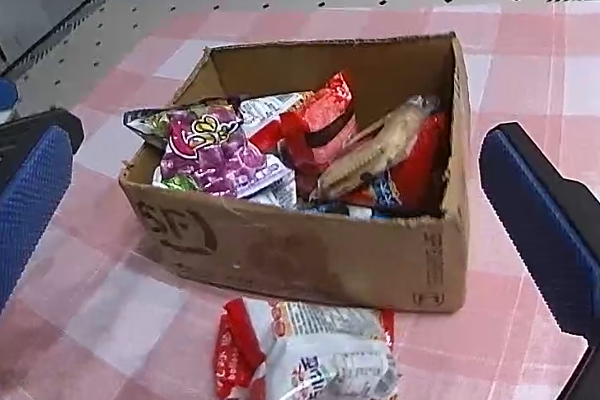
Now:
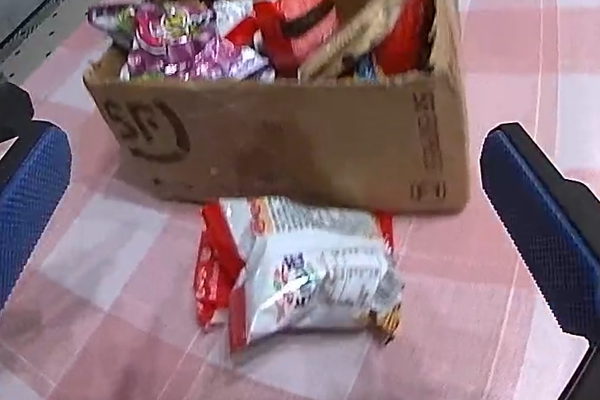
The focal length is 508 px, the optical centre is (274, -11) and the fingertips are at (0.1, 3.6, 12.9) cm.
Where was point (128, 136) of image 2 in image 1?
[158, 230]
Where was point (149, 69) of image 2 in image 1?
[180, 172]
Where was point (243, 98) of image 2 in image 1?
[269, 219]
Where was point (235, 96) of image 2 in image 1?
[262, 216]
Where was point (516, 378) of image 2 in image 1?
out of view
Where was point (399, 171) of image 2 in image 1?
[404, 284]
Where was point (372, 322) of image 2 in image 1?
out of view
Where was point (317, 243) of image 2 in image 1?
[330, 347]
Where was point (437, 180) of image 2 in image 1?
[437, 291]
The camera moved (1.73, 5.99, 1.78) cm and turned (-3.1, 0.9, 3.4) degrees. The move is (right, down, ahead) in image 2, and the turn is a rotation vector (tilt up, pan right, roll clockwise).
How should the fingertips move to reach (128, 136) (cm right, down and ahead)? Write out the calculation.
Match in image 1: (158, 230)
Lens distortion: too large to triangulate
Depth by eye ≈ 30.9 cm
Right of the camera ≈ -9.4 cm
Down from the camera ≈ 9.5 cm
From the fingertips = (right, down, depth) − fingertips = (-9.4, 9.5, 30.9) − (0.1, 3.6, 12.9) = (-9.5, 5.9, 18.0) cm
Would closing now pinch that exact spot? no
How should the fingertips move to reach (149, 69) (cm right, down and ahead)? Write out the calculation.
Match in image 1: (180, 172)
Lens distortion: too large to triangulate
Depth by eye ≈ 31.5 cm
Right of the camera ≈ -8.0 cm
Down from the camera ≈ 5.1 cm
From the fingertips = (right, down, depth) − fingertips = (-8.0, 5.1, 31.5) − (0.1, 3.6, 12.9) = (-8.1, 1.5, 18.6) cm
Would closing now pinch that exact spot? no
